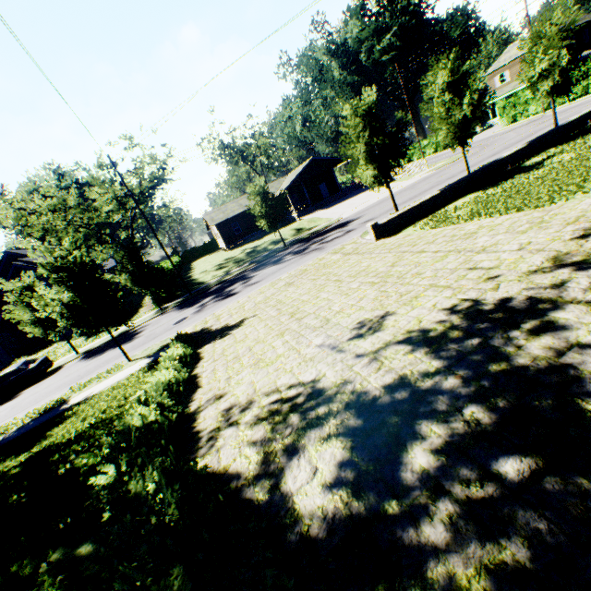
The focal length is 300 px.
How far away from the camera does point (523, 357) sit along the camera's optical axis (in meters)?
3.44

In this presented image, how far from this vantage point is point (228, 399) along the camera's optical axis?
5824 millimetres

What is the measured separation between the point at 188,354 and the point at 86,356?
16524 millimetres

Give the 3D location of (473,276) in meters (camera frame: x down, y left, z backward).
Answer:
(-0.37, -3.45, -5.74)

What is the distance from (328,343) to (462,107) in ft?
63.5

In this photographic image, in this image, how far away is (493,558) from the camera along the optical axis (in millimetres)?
2037

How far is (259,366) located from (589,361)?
5.36 m

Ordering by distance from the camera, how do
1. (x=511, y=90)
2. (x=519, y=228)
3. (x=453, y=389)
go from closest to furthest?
(x=453, y=389) < (x=519, y=228) < (x=511, y=90)

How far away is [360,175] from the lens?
721 inches

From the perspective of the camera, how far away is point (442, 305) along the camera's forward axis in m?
5.24

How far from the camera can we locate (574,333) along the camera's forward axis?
3428 millimetres

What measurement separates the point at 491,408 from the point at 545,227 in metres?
5.33

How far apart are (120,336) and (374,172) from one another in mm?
21678

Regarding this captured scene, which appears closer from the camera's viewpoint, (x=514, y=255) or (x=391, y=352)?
(x=391, y=352)

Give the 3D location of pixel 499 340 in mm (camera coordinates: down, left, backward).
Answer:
(584, -2655, -3854)

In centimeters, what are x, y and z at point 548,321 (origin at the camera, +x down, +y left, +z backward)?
(34, -323, -377)

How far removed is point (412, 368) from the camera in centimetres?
407

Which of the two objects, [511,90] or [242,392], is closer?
[242,392]

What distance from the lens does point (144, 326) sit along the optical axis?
22406 mm

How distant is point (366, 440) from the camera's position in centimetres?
335

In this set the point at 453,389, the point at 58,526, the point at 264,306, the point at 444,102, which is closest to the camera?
the point at 453,389

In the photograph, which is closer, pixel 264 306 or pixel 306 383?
pixel 306 383

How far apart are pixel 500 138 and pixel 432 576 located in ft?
134
